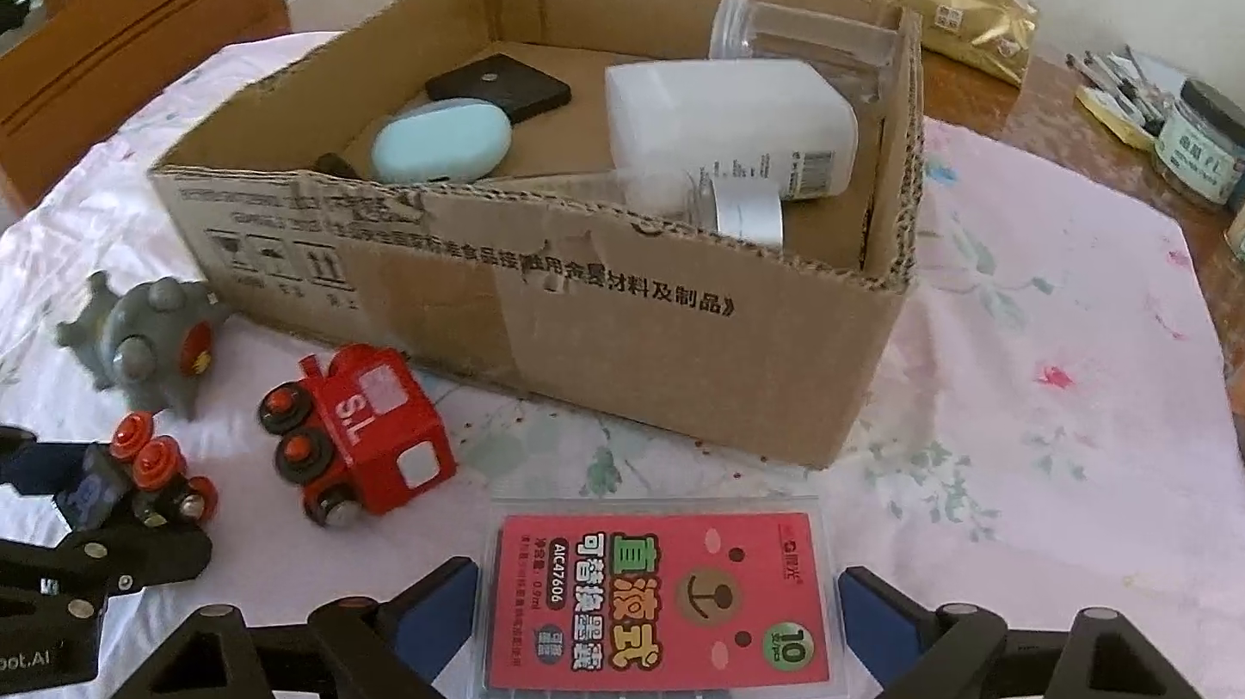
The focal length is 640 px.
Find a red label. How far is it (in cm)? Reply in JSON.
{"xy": [688, 599], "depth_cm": 13.0}
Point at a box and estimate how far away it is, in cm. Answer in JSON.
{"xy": [703, 335], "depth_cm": 15.0}
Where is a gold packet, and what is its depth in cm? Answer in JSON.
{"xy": [970, 21], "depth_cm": 35.9}
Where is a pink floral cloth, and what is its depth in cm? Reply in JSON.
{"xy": [1042, 459], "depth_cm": 19.4}
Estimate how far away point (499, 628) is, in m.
0.125
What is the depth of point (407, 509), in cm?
17.9
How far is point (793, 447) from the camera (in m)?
0.175
